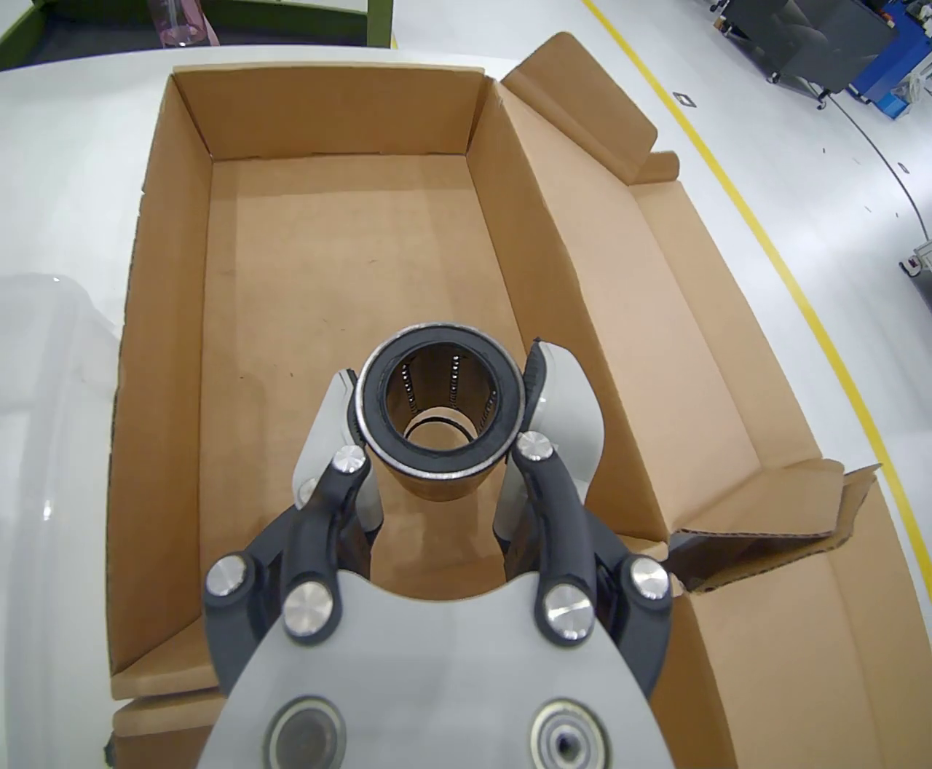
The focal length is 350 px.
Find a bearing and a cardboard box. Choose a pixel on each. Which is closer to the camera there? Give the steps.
Bearing: pixel (380, 418), depth ≈ 10.3 cm
Cardboard box: pixel (351, 255), depth ≈ 24.6 cm
Comparison: 10.3 < 24.6
Closer: bearing
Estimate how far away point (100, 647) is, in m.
0.151
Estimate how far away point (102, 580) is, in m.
0.161
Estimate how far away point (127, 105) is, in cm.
27.0
